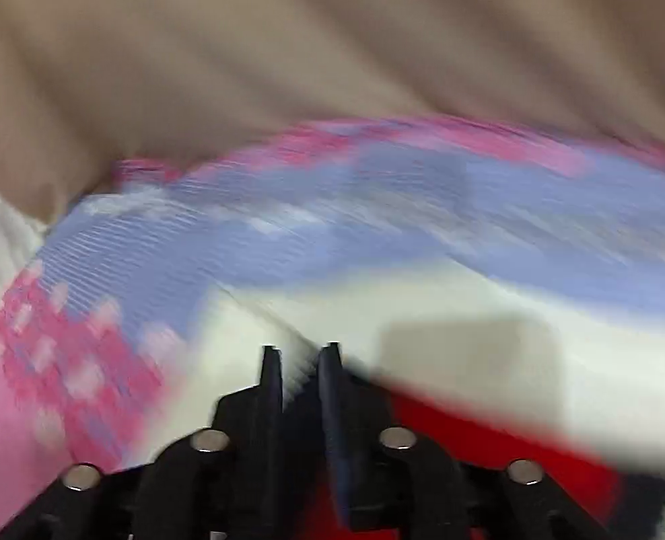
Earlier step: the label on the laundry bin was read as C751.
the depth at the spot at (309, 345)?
9.0 inches
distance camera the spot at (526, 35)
8.7 inches
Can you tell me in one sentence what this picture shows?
A black gripper is held over colourful knitted-looking fabric in blue, pink, cream and red, with a beige cloth-like surface behind it, all somewhat blurred.
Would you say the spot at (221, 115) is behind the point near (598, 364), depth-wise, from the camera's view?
yes
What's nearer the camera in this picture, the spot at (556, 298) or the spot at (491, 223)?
the spot at (556, 298)
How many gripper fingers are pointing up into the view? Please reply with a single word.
Two
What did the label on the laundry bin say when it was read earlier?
The laundry bin's label read C751.
